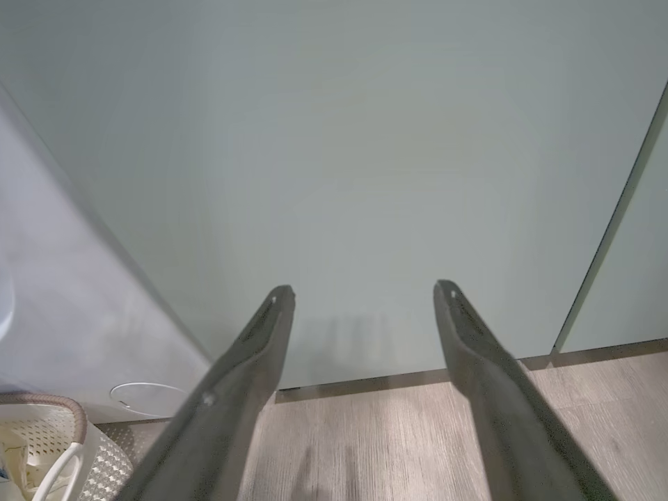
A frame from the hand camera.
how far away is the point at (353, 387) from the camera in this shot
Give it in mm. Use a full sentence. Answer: The z-distance from the camera to the point at (353, 387) is 530 millimeters.
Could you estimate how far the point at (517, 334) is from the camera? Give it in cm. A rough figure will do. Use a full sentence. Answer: The camera sees the point at (517, 334) at a depth of 39 centimeters.
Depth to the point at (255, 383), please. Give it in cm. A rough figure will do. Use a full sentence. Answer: Looking through the camera, the point at (255, 383) is about 8 centimeters away.
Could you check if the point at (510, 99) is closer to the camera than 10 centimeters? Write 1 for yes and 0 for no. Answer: 0
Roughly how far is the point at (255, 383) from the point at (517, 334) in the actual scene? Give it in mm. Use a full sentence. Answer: The distance from the point at (255, 383) to the point at (517, 334) is 398 millimeters.
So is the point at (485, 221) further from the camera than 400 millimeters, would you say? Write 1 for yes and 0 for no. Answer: 0
